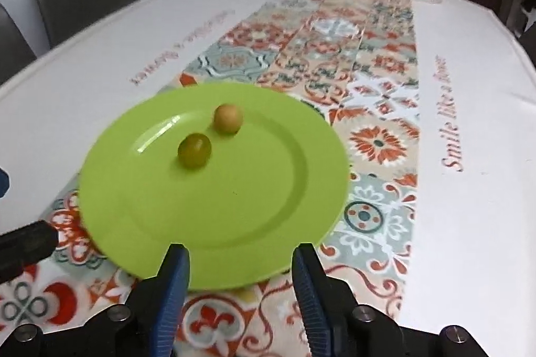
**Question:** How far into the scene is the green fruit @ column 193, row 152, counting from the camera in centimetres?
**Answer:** 26.4 cm

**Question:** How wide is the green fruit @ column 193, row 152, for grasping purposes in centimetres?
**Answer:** 2.8 cm

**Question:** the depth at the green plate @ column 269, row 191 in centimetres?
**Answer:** 25.3 cm

